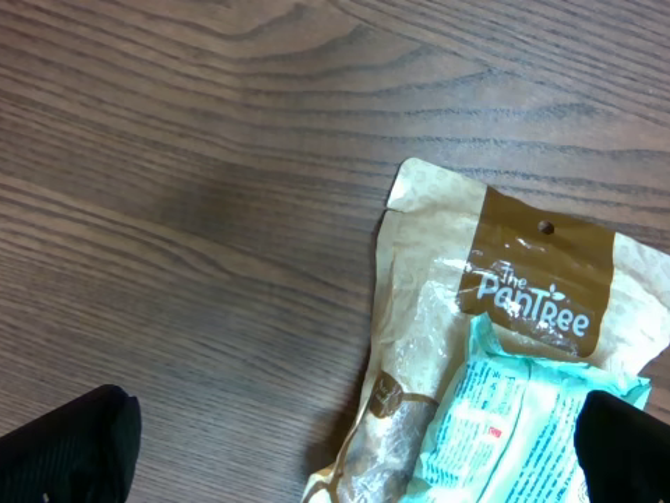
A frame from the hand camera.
Q: For a person standing where the camera is and facing the same way, which hand, left or right, is nearer to the brown snack pouch located at (x=575, y=288)?
A: right
Q: If the gripper must move toward the brown snack pouch located at (x=575, y=288), should it shift left or right in this view?
A: right
